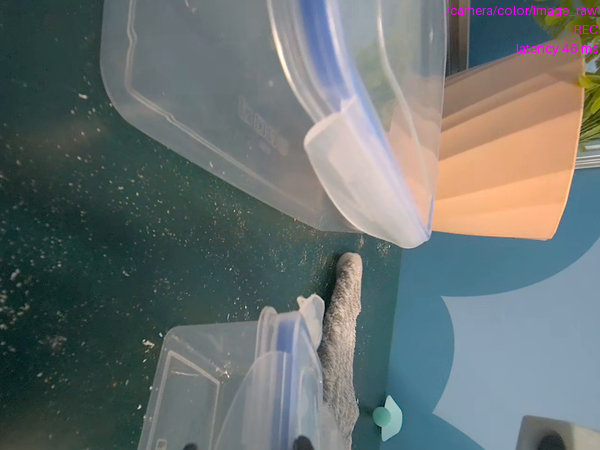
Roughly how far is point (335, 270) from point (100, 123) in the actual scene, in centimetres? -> approx. 24.4 centimetres
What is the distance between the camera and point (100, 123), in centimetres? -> approx. 10.2 centimetres
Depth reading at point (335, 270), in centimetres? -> approx. 31.2 centimetres
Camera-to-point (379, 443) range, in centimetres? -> approx. 55.1 centimetres
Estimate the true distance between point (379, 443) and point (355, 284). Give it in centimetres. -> approx. 38.6 centimetres
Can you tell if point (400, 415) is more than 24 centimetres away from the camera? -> yep
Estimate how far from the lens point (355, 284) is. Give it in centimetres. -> approx. 32.2 centimetres
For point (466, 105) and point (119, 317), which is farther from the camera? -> point (466, 105)
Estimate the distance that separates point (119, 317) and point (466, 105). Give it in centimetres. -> approx. 38.3 centimetres
